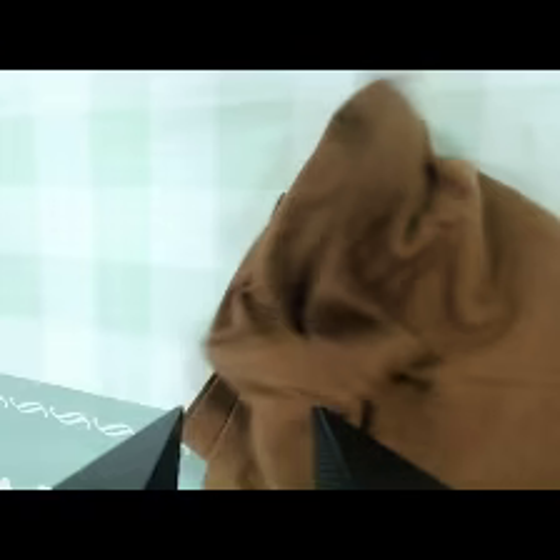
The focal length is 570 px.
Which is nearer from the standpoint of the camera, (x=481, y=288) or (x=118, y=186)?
(x=481, y=288)

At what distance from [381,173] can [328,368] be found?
0.08 meters

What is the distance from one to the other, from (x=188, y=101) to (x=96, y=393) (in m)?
0.17

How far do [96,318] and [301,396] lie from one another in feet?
0.44

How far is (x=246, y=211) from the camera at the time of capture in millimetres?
268

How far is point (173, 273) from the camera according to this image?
29.3cm

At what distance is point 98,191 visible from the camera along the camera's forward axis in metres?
0.31

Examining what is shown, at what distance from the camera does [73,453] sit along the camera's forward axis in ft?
1.13

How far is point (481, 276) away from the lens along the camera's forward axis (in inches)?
8.66

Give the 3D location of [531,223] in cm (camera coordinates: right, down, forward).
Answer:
(10.6, -3.2, 21.2)

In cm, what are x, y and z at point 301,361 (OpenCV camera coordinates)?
(2.5, 2.2, 25.1)

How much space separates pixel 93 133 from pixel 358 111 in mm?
144

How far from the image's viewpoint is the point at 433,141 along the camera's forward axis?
22.5 cm

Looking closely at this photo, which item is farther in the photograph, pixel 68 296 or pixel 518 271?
pixel 68 296

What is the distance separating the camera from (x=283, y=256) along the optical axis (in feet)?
0.81

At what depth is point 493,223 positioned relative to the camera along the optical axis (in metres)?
0.22

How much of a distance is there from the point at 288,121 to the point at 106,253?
0.12m

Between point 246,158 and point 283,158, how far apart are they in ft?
0.06

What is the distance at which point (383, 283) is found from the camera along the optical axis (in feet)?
0.77

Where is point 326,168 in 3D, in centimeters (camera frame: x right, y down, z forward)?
(3.4, -5.8, 23.4)
